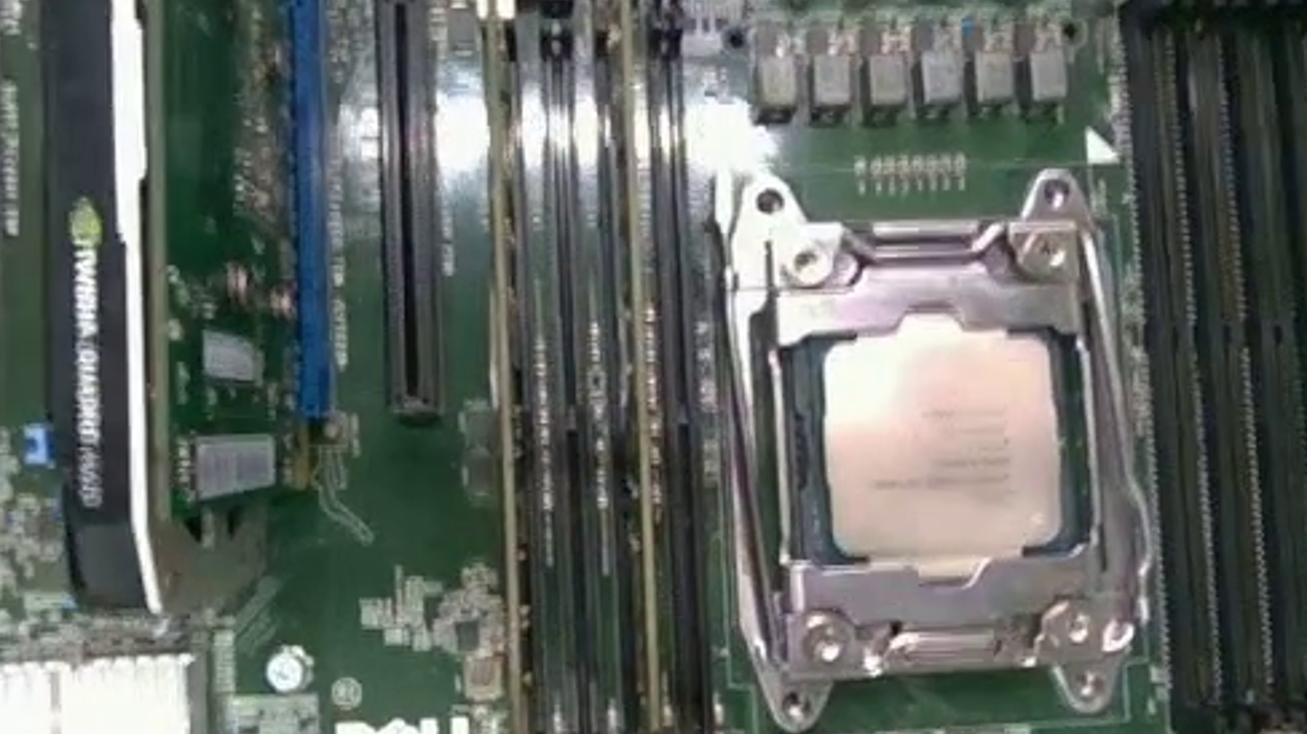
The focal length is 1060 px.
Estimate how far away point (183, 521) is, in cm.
13.8
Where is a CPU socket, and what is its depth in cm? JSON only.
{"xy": [936, 496], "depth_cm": 19.3}
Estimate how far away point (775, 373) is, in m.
0.20
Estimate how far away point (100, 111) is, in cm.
12.9
